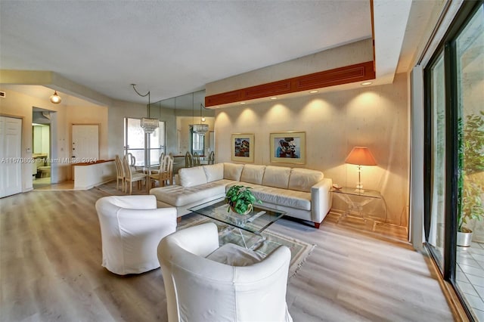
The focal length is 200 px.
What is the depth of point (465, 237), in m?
1.896
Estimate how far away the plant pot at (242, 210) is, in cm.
253.5
